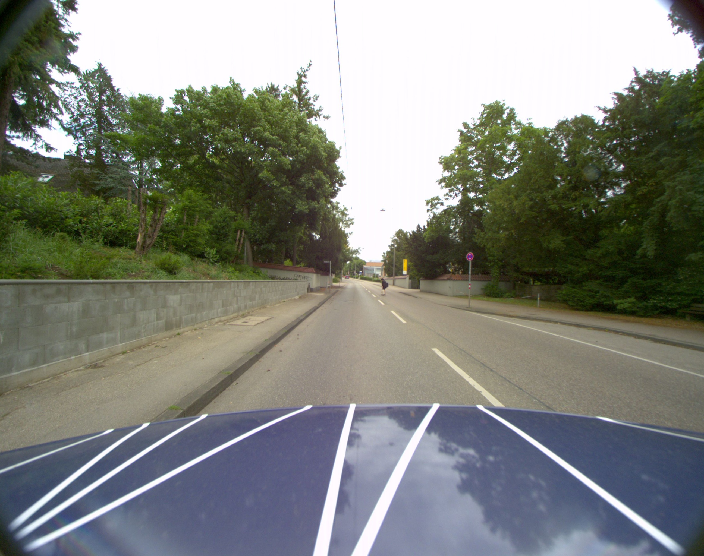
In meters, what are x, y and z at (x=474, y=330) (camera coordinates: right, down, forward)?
(3.83, 1.57, 7.80)

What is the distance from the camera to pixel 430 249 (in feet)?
78.7

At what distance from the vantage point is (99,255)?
6628 millimetres

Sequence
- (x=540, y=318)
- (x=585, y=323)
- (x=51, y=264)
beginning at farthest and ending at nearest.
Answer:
(x=540, y=318), (x=585, y=323), (x=51, y=264)

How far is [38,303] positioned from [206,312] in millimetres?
3543

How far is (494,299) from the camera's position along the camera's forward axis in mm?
20400

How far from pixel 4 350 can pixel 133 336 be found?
1.63 meters

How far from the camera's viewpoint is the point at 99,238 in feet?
23.7

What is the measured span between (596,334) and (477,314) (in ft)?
14.2

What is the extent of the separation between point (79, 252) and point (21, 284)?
2912 millimetres

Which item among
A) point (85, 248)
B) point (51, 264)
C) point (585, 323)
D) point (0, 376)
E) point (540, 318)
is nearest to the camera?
point (0, 376)

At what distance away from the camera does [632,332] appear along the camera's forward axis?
8101mm

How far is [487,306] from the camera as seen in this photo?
1520 cm

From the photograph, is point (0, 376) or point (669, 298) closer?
point (0, 376)

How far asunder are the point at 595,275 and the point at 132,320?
57.8 feet

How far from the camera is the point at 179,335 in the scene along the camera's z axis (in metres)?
5.57

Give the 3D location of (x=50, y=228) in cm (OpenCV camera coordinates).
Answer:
(-760, -132, 621)

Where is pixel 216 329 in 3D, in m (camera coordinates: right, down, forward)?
(-3.83, 1.37, 6.92)

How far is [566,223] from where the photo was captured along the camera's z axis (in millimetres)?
12769

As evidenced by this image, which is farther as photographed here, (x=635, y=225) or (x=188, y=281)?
(x=635, y=225)

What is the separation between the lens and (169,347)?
5.08 m

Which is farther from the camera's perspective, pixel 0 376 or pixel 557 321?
pixel 557 321

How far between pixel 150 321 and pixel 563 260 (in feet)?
57.9
